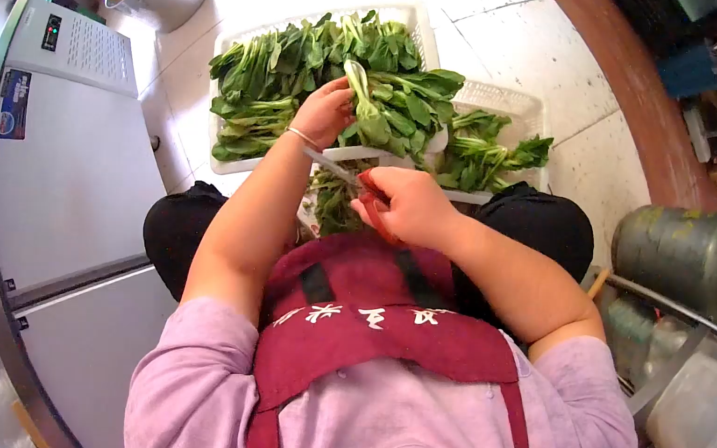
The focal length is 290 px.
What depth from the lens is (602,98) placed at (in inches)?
28.66

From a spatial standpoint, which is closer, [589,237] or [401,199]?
[401,199]

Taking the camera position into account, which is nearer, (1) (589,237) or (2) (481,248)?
(2) (481,248)

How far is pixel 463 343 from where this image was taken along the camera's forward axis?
20.8cm

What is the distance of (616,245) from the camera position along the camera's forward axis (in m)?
0.718

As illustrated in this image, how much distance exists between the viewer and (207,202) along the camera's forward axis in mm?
485

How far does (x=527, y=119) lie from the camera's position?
0.697 m

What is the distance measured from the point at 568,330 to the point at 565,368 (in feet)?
0.197

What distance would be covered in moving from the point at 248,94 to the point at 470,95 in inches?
22.87

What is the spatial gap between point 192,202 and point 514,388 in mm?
550

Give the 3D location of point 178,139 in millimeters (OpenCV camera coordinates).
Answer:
(-660, -310, 875)

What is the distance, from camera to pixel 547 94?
0.736m

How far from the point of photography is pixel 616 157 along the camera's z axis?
731 mm

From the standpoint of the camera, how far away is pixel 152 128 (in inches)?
34.42

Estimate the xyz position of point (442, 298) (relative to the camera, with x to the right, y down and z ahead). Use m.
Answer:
(0.125, 0.111, 0.406)

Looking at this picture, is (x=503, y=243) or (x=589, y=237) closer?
(x=503, y=243)

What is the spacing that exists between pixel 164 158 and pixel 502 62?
125.3 centimetres

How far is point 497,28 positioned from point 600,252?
87.5cm

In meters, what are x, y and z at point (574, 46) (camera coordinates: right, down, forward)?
(0.838, -0.695, 0.717)

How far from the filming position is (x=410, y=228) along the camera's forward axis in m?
0.279

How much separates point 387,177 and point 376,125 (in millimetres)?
109
